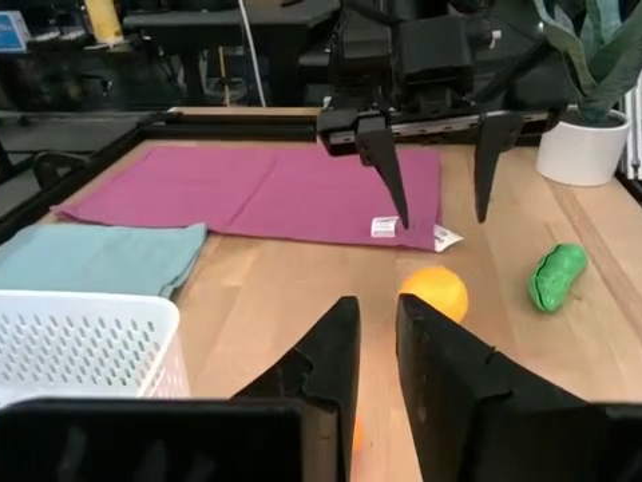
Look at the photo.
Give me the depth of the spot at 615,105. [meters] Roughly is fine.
0.53 m

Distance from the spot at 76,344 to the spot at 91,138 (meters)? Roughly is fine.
3.43 m

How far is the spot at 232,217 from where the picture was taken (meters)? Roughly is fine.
0.51 m

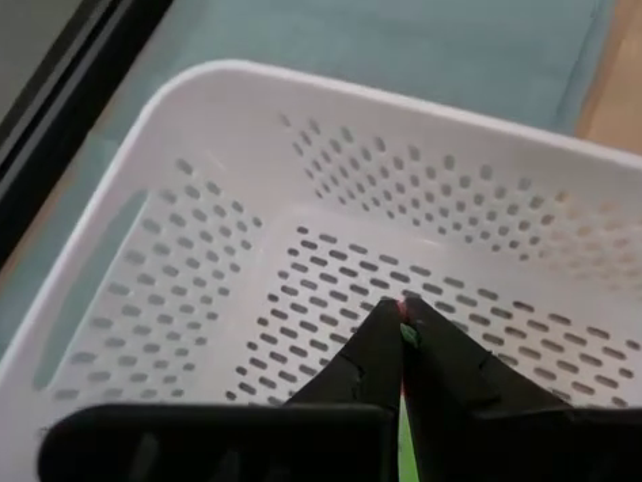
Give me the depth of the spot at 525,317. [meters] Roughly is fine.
0.17 m

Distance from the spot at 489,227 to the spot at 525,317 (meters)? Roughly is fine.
0.04 m

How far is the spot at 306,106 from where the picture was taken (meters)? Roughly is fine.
0.13 m

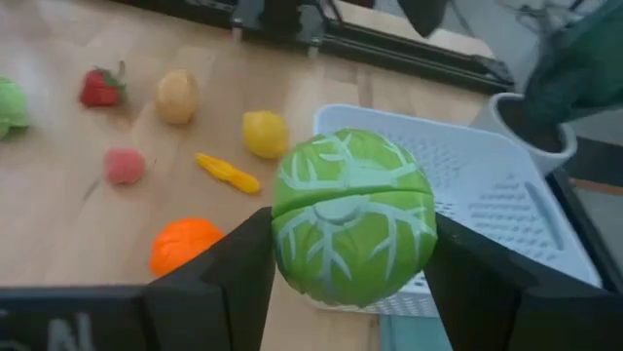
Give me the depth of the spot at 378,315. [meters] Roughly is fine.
0.25 m

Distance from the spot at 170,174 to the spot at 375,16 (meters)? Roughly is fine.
0.46 m

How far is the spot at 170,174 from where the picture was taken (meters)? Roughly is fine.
0.28 m

